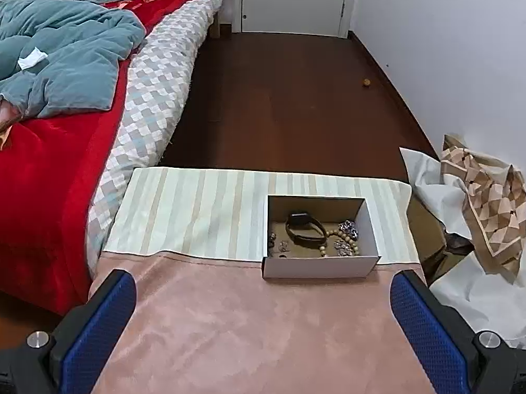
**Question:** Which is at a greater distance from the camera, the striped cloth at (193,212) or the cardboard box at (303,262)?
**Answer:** The striped cloth.

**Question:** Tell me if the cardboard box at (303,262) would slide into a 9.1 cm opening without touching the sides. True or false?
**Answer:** False.

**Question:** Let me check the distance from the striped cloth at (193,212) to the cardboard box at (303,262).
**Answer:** Roughly 23.4 cm.

